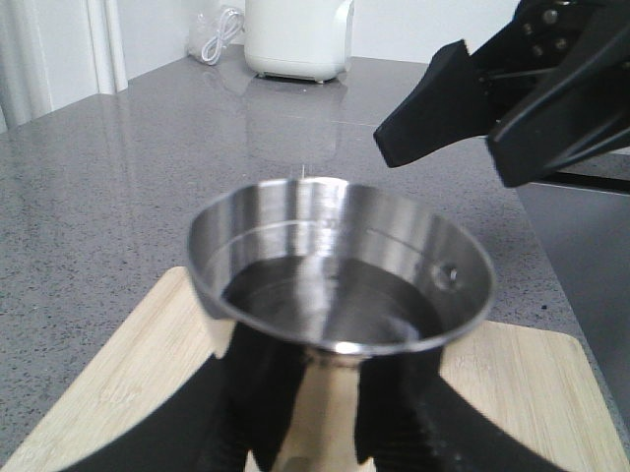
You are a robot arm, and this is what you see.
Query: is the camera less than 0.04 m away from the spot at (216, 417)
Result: no
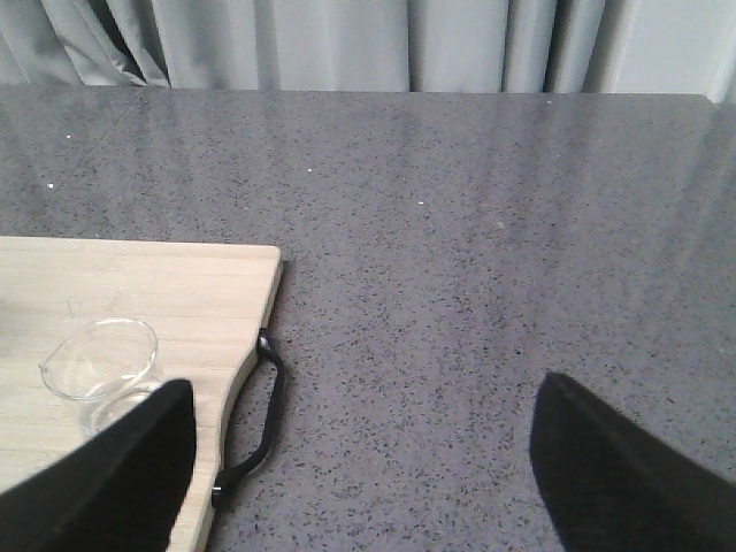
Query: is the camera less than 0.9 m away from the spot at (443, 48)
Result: yes
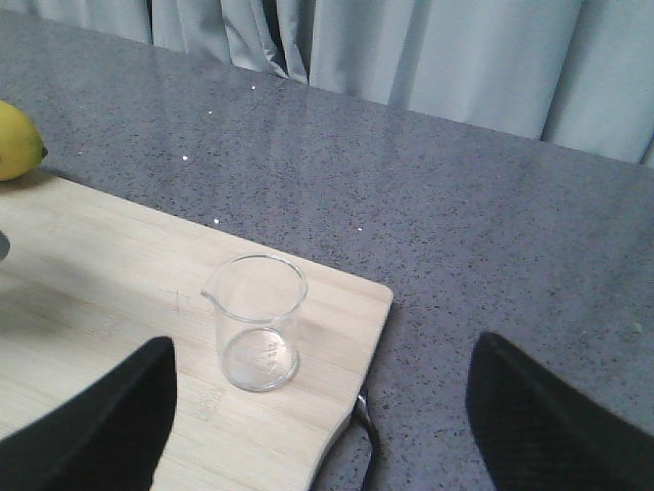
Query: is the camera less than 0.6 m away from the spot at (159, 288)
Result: yes
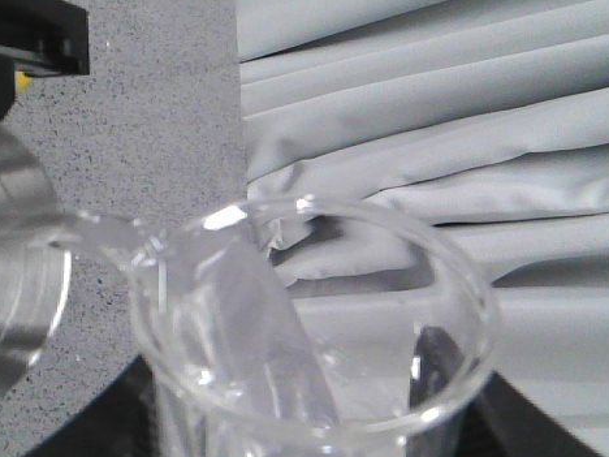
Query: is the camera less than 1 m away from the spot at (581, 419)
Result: yes
